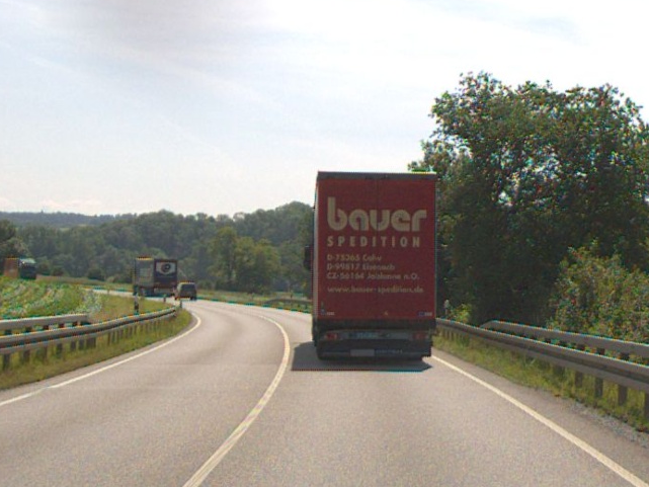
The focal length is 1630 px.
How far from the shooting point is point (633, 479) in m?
13.0

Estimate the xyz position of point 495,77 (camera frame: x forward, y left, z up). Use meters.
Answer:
(60.68, -6.38, 5.89)

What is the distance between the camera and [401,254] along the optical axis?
34.0 m

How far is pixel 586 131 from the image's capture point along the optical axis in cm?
5955

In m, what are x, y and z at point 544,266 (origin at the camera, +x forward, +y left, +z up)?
(57.20, -7.76, -0.79)

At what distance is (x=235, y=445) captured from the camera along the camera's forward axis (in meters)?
15.8

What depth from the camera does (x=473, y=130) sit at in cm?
6136

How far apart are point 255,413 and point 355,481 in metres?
7.19

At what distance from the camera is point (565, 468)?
1381 centimetres

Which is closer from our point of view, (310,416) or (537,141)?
(310,416)

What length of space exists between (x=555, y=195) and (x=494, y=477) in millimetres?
47257

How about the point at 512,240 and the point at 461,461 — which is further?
the point at 512,240

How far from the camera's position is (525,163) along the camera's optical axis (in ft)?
199

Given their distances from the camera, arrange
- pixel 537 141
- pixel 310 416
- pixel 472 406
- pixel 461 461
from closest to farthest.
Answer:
pixel 461 461, pixel 310 416, pixel 472 406, pixel 537 141

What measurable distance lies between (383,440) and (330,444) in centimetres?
64

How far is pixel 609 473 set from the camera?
13370 mm

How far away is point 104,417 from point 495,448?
5.56 m

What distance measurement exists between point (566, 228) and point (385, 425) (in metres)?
39.9

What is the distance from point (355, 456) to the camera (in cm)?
1471

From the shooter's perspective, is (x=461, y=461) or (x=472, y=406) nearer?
(x=461, y=461)

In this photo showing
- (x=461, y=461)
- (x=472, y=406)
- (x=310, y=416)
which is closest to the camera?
(x=461, y=461)

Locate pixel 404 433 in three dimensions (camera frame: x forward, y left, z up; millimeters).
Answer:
(17024, -837, -1895)

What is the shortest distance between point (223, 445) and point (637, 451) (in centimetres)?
394
